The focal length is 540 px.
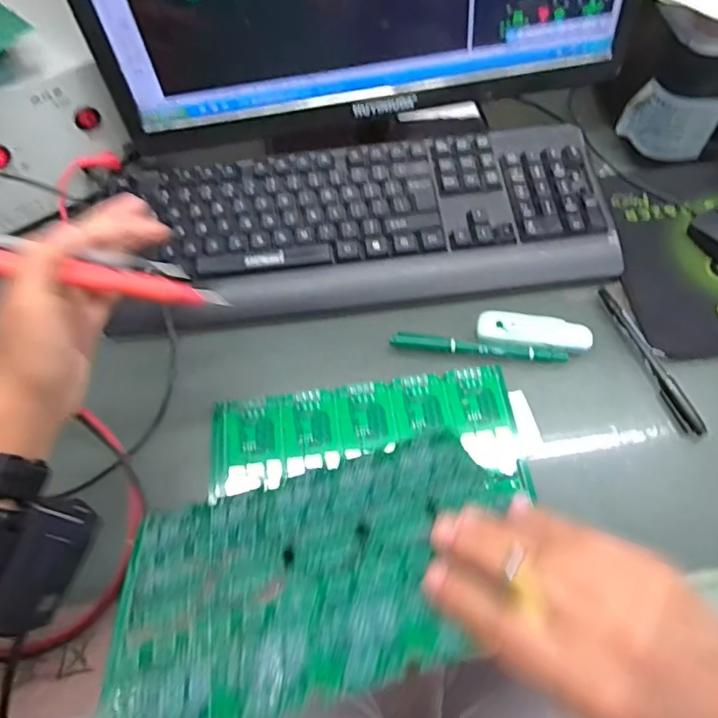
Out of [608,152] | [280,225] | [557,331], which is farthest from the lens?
[608,152]

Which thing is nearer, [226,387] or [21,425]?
[21,425]

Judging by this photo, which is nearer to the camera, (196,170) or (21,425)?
(21,425)

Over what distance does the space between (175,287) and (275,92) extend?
0.230m

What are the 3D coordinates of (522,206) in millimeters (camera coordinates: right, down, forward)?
(142, -131, 466)

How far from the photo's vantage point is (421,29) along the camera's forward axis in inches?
32.24

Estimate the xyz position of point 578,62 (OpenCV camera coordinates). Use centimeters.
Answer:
(19.5, -26.2, 48.0)

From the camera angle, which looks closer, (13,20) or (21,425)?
(21,425)

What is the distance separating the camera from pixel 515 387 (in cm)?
41.3

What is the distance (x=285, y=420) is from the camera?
410 millimetres

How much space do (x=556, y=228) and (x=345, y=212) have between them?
18.1 centimetres

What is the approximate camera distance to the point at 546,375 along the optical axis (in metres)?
0.418

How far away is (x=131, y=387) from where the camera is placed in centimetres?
42.3

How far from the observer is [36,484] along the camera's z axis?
1.068 ft

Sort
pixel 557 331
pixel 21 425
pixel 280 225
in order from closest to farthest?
pixel 21 425 < pixel 557 331 < pixel 280 225

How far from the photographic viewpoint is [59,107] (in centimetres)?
47.6

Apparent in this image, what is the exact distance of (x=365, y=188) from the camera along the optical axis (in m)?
0.481

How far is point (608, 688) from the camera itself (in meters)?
0.200

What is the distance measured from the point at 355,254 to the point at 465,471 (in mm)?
211

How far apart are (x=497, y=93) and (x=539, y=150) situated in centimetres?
6.4

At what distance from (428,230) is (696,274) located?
0.235m

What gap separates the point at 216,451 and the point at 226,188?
239mm

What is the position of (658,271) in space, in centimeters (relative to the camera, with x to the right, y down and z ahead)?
(25.9, -7.6, 46.1)
